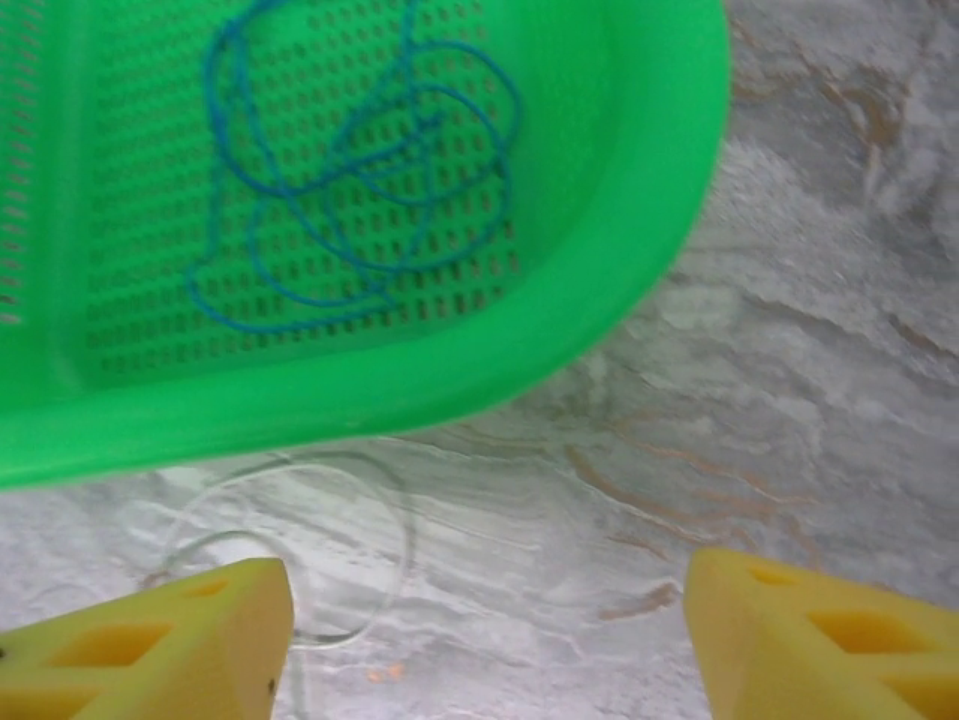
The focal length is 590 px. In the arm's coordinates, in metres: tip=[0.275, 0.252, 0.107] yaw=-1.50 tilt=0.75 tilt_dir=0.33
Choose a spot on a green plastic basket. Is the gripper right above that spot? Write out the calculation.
Green plastic basket: pixel (92, 221)
Going straight down, the gripper lands at: (555, 554)
Error right in the image ≈ -0.178 m
Error up in the image ≈ 0.130 m
Image right, in the arm's axes = (cos(yaw), sin(yaw)) = (cos(-1.50), sin(-1.50)) = (0.071, -0.997)
Image up, in the arm's axes = (-sin(yaw), cos(yaw)) = (0.997, 0.071)
Move = error right · image right + error up · image up = -0.178 · (0.071, -0.997) + 0.130 · (0.997, 0.071) = (0.117, 0.187) m
New position = tip + move = (0.275, 0.252) + (0.117, 0.187) = (0.392, 0.439) m
Length of the move = √(0.117² + 0.187²) = 0.221 m
Lined up (within 0.02 m)? 0.221 ≥ 0.02, so no
